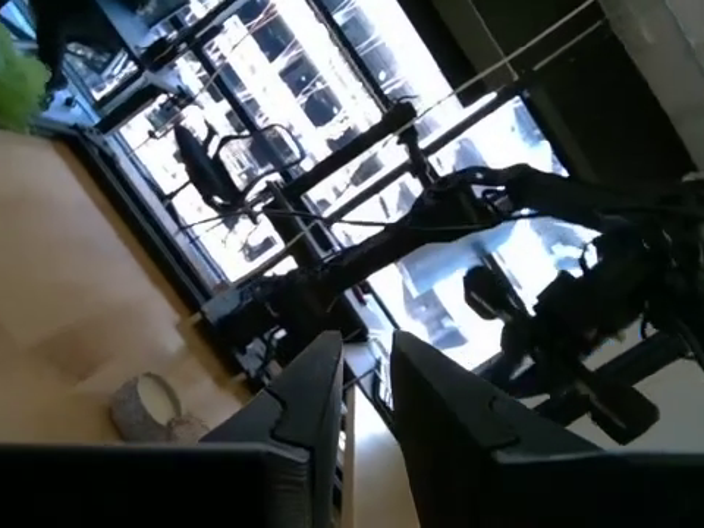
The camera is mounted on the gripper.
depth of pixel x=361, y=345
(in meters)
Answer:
1.34
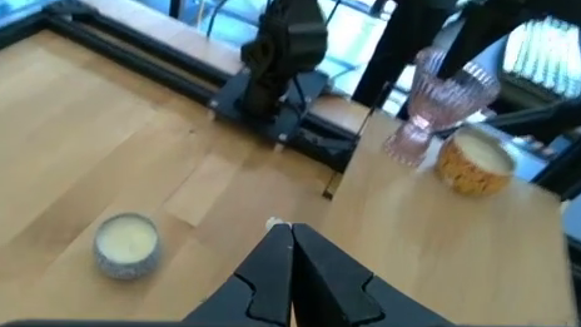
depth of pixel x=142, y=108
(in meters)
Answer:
0.54
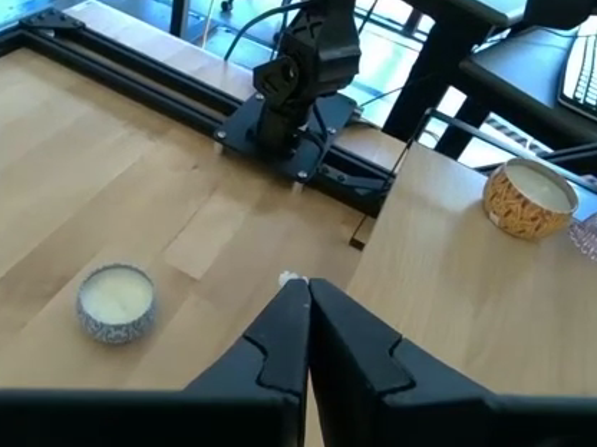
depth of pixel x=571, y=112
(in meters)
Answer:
0.73
